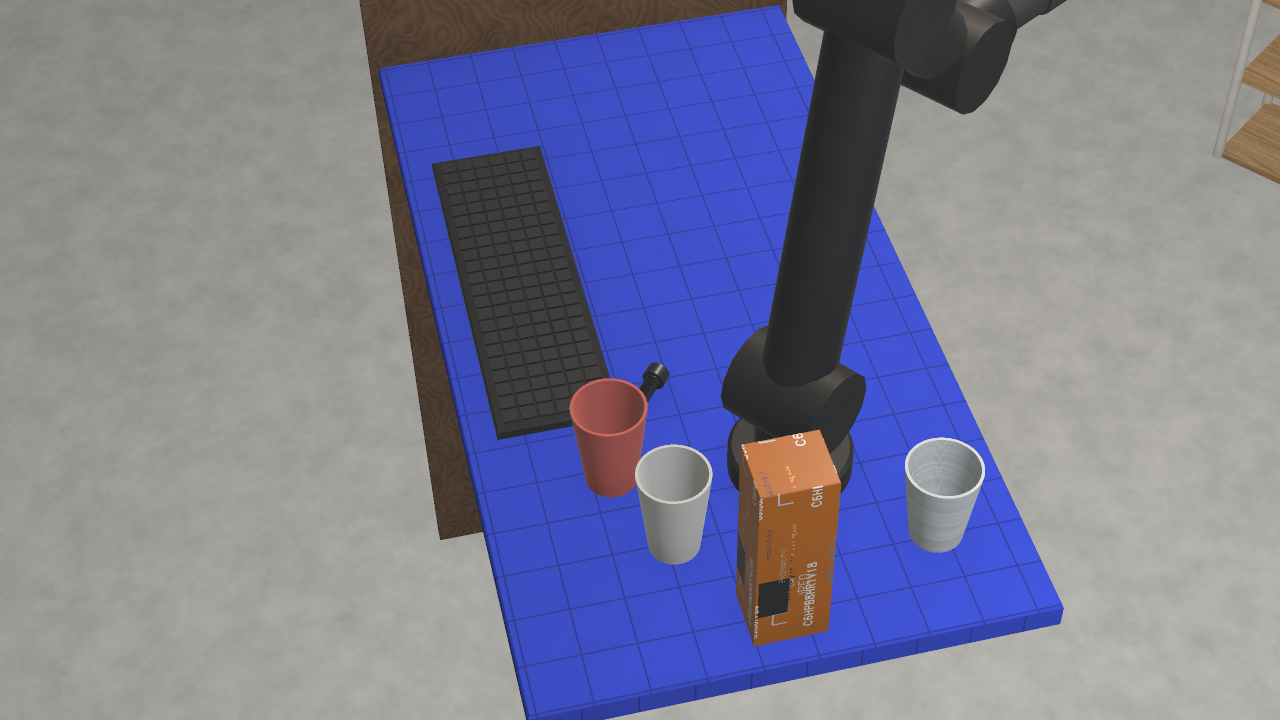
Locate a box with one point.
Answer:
(786, 536)

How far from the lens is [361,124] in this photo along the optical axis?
151.88 inches

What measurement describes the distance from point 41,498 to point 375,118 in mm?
1061

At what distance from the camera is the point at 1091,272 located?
3.537m

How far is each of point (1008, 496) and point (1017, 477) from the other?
50.05 inches

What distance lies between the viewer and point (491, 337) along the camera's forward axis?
2108mm

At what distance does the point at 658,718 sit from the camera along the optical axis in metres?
2.908

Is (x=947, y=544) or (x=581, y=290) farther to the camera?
(x=581, y=290)

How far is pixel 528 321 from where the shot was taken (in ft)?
6.966

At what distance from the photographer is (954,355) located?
3402mm

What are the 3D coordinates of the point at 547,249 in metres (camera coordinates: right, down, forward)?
(-0.104, -0.124, 2.205)

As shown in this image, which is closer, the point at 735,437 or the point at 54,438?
the point at 735,437

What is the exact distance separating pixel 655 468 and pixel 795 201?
0.990 ft

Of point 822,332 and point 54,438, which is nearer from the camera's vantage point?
point 822,332

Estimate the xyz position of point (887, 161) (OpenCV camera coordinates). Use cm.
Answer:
(47.2, -37.9, 375.4)

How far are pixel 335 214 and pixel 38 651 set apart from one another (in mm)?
1042

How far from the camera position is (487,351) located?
2.094m

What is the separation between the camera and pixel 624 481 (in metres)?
1.958

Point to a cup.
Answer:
[674, 484]
